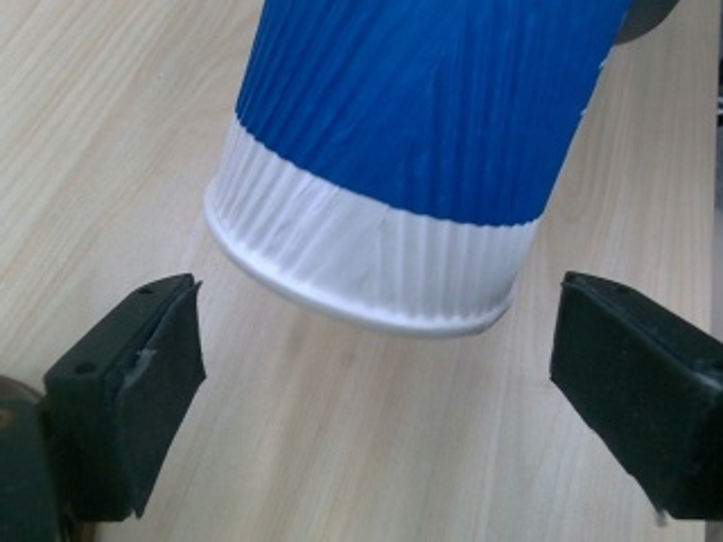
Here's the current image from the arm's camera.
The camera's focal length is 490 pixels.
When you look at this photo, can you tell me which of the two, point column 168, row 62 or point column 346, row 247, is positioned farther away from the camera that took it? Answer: point column 168, row 62
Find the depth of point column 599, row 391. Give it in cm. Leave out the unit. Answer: 7.7
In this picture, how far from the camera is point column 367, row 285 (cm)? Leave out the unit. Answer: 8.9
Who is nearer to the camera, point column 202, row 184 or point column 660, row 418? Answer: point column 660, row 418
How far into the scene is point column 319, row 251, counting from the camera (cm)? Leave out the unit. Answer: 8.7
